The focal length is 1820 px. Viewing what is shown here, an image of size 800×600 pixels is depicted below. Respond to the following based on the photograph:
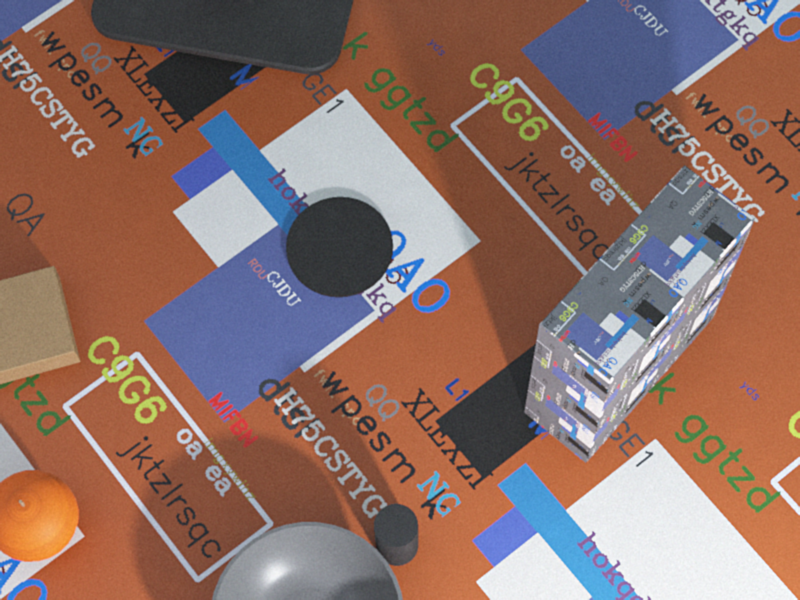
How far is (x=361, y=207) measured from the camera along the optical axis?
4.924 feet

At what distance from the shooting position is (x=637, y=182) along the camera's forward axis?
4.955 ft

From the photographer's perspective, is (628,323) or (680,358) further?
(680,358)

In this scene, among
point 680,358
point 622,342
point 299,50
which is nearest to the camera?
point 622,342

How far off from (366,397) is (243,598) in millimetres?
189

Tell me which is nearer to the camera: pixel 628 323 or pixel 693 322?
pixel 628 323

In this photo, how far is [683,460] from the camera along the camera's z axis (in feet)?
4.671

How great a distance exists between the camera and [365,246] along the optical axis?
4.883 feet

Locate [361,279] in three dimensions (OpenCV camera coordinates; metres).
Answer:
(-0.031, -0.017, 1.478)

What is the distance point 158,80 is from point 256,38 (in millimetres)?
91

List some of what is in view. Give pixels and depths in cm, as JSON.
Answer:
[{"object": "cylinder", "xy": [396, 534], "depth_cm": 134.2}]

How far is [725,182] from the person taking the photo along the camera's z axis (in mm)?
1509

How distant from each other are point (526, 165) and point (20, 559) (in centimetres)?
52.0

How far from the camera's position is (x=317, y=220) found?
1.497 meters

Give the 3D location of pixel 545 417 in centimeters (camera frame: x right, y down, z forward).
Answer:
(11.3, 9.1, 140.8)

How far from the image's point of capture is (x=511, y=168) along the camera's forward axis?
4.975 feet

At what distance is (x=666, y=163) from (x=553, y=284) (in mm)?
146

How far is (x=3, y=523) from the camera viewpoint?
1.351 m
